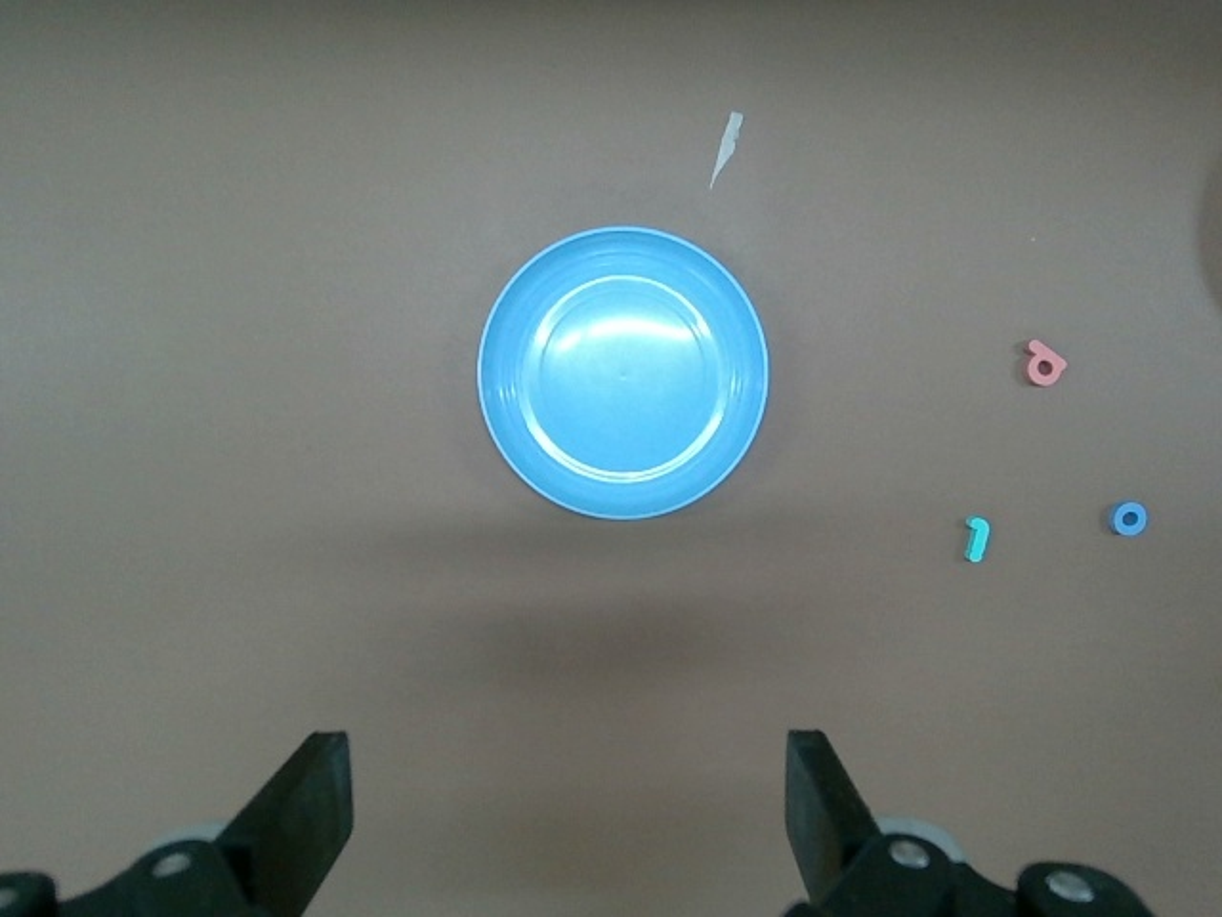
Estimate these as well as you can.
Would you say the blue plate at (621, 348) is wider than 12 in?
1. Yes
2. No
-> 2
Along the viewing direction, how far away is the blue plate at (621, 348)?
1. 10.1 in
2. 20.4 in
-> 2
